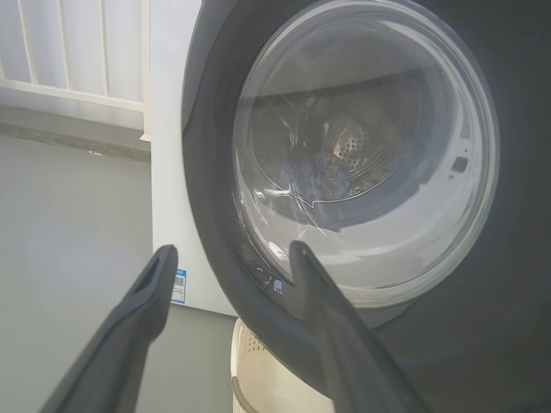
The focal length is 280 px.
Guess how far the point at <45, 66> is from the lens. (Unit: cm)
103 centimetres
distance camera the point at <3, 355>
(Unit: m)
0.47 metres
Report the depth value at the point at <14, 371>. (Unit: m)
0.45 metres
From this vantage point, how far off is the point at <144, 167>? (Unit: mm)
1195 millimetres
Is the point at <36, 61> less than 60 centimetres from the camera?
nope
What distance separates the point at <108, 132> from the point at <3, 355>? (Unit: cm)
98 centimetres
